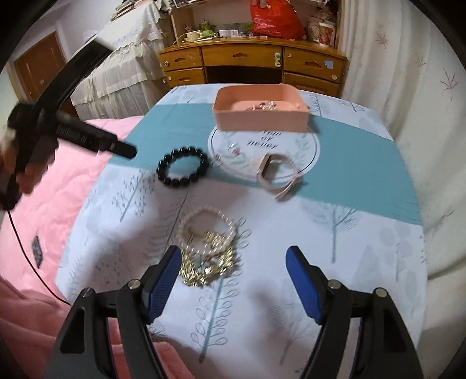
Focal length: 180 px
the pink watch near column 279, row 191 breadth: 0.057 meters
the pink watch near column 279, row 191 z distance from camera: 0.238 meters
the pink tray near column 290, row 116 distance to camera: 0.283 meters
